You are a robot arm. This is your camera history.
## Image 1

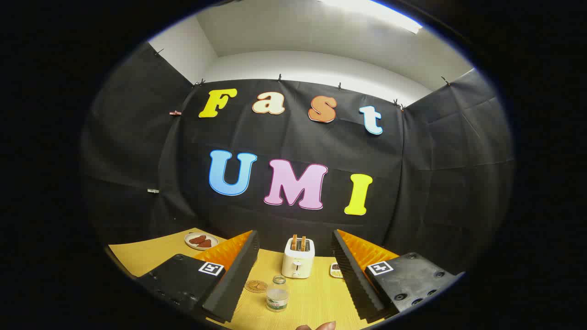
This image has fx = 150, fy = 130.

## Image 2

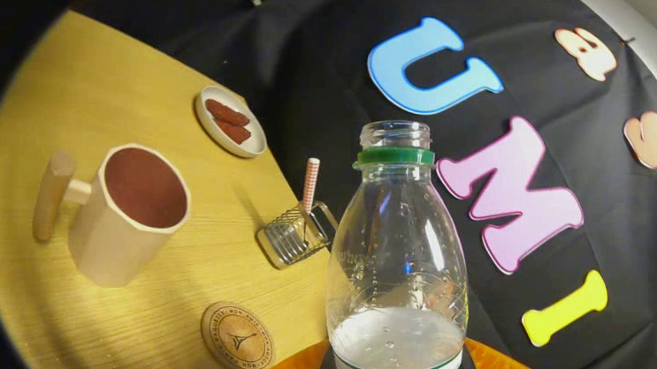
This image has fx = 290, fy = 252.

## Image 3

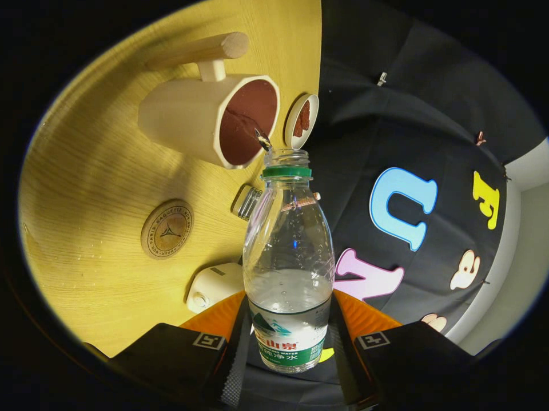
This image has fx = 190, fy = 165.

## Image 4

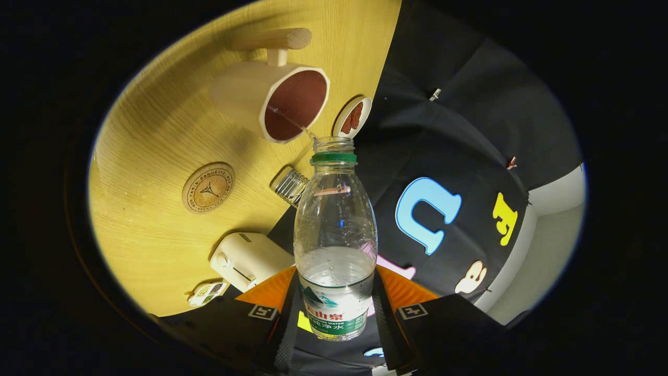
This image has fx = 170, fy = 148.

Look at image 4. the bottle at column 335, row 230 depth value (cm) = 9.6
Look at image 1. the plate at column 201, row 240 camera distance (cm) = 61.0
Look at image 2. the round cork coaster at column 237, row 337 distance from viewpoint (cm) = 24.4
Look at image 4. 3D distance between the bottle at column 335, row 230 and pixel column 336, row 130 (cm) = 44.1
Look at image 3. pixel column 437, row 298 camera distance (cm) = 49.2
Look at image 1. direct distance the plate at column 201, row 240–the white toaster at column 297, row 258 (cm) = 55.0
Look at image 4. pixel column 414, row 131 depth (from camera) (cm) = 73.6
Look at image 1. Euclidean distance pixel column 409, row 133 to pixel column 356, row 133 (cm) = 49.6
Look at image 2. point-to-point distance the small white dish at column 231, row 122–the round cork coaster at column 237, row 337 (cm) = 48.7
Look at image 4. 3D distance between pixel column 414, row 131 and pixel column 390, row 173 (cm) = 30.8
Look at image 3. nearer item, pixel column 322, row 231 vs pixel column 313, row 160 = pixel column 322, row 231
